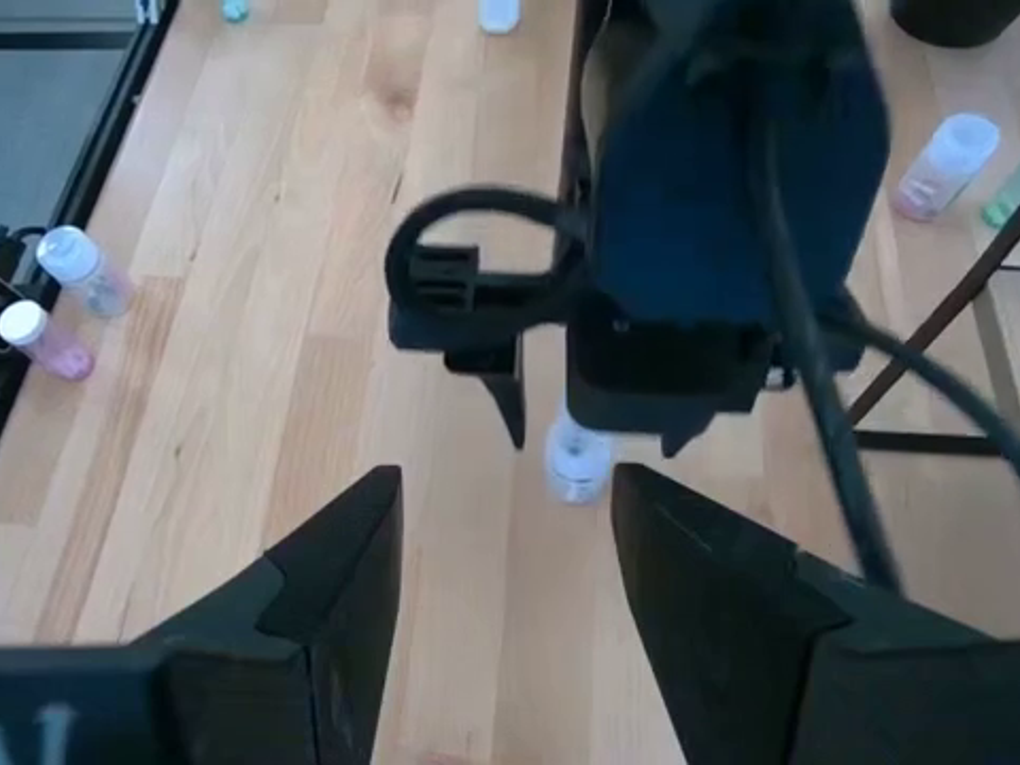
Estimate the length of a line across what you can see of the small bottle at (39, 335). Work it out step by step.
Physical span ≈ 6.5 cm
Edges: (6, 311), (90, 373)
Apparent span = sqrt((90 - 6)^2 + (373 - 311)^2) = 104 px
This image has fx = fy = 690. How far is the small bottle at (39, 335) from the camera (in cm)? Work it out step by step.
Depth = focal length * physical span / apparent span = 690 * 6.5 / 104 = 43.1 cm
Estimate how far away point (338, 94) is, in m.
0.546
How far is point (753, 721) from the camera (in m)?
0.071
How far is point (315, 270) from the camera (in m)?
0.474
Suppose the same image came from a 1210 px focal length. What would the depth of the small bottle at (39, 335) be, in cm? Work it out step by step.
Depth = focal length * physical span / apparent span = 1210 * 6.5 / 104 = 75.6 cm
